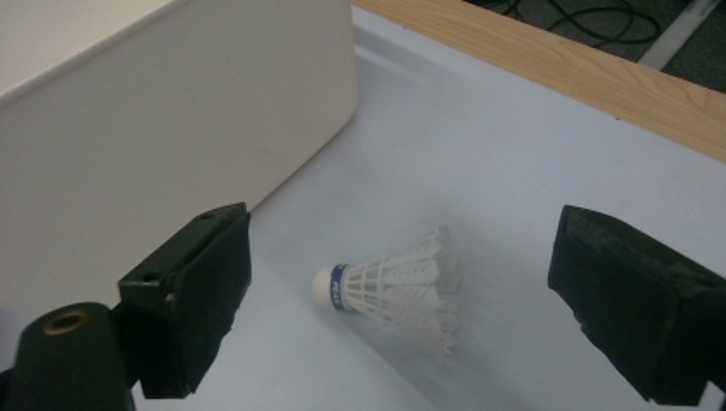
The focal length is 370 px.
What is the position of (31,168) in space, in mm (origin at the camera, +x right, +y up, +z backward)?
(-117, 13, -131)

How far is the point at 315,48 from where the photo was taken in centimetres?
20.8

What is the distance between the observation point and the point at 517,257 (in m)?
0.227

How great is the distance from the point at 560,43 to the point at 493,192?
0.674 feet

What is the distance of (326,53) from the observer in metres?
0.218

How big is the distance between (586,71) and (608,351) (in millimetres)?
335

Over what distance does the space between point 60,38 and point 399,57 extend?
0.840ft

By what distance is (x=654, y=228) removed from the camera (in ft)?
0.749

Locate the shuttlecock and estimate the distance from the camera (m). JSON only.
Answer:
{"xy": [394, 291], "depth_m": 0.177}

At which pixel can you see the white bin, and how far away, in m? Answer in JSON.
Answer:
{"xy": [173, 112], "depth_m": 0.161}

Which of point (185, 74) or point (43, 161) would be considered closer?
point (43, 161)

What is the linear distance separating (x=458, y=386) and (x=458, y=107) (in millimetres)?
201

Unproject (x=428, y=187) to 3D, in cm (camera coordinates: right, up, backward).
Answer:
(4.6, 1.2, -25.8)

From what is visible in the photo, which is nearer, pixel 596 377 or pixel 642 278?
pixel 642 278

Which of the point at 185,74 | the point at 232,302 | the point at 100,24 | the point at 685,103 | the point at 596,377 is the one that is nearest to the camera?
the point at 232,302

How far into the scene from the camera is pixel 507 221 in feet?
0.787

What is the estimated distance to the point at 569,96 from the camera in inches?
12.55

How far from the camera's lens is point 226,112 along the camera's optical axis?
0.184 metres

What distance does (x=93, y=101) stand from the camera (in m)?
0.134
